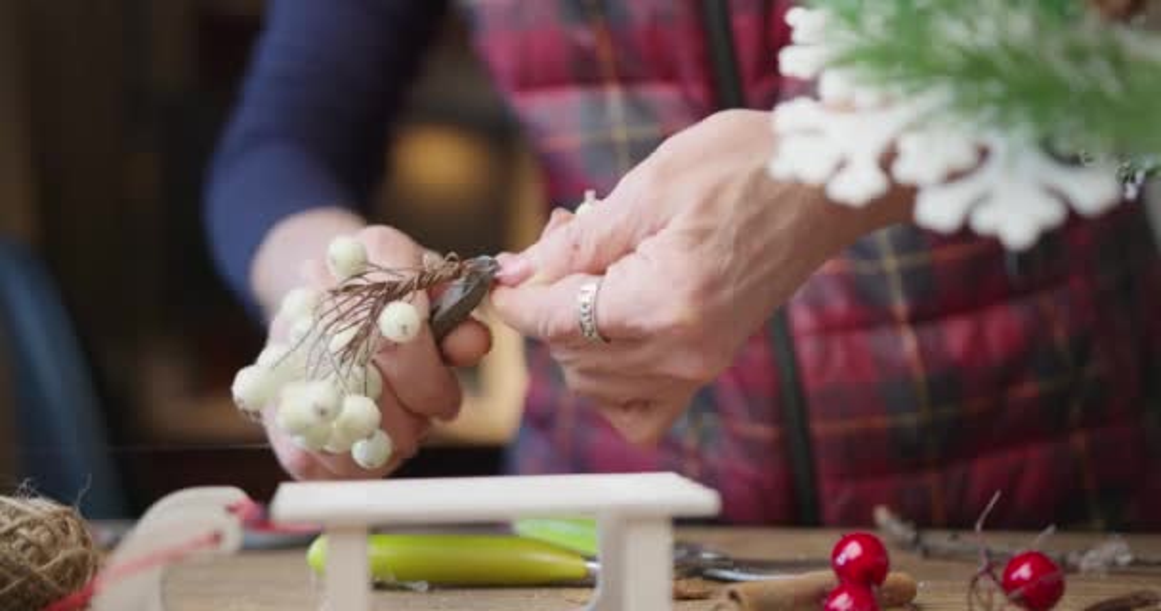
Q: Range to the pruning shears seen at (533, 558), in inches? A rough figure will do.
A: 33 inches
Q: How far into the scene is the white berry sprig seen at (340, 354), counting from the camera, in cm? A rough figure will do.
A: 76 centimetres
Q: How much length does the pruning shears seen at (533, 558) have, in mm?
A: 183 millimetres
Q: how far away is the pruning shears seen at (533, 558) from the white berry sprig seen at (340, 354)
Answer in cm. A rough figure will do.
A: 12 centimetres
